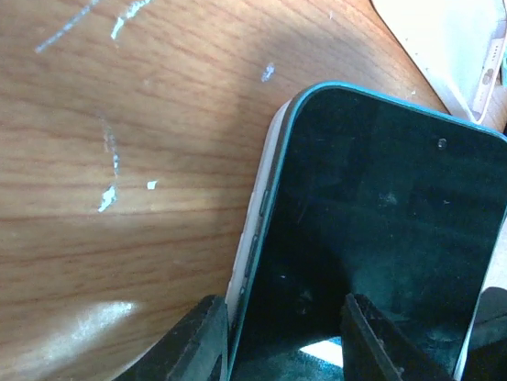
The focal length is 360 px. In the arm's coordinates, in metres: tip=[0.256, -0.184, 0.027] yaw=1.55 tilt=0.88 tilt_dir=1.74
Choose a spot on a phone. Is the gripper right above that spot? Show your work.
Phone: at (380, 200)
Going straight down, the gripper lands at: (285, 317)
Offset right in the picture ≈ 0.023 m
Offset up in the picture ≈ 0.028 m
Picture right, in the arm's axes = (cos(yaw), sin(yaw)) = (cos(1.55), sin(1.55)) = (0.021, 1.000)
Picture up, in the arm's axes = (-sin(yaw), cos(yaw)) = (-1.000, 0.021)
Move = offset right * picture right + offset up * picture up = 0.023 * (0.021, 1.000) + 0.028 * (-1.000, 0.021) = (-0.028, 0.024) m
Target = tip + move = (0.256, -0.184) + (-0.028, 0.024) = (0.228, -0.160) m
Distance to move = sqrt((-0.028)^2 + 0.024^2) = 0.037 m
Lined up (within 0.02 m)? 0.037 >= 0.02, so no
